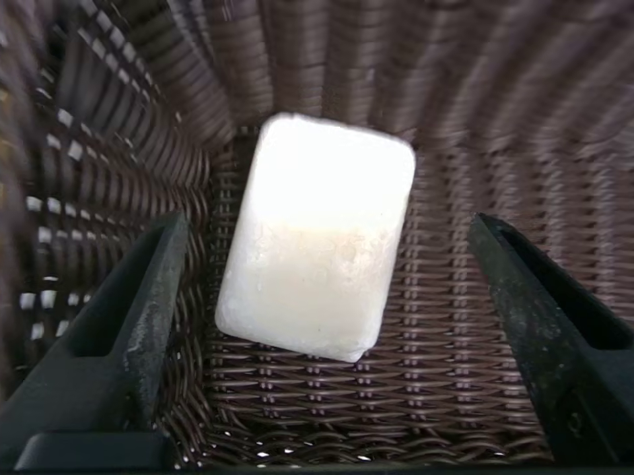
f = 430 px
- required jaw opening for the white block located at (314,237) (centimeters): 6
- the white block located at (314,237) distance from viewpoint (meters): 0.16
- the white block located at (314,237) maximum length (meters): 0.09
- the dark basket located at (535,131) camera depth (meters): 0.18
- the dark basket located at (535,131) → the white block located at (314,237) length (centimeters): 11
